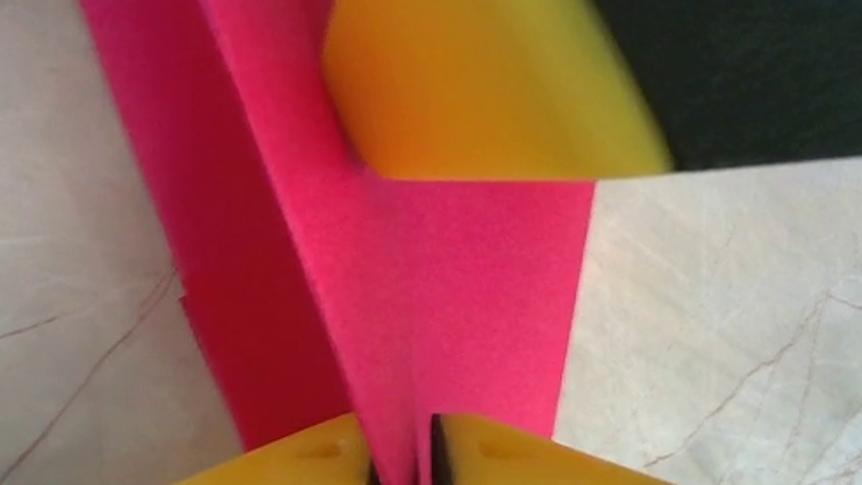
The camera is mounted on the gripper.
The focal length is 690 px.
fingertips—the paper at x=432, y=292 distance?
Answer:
26 mm
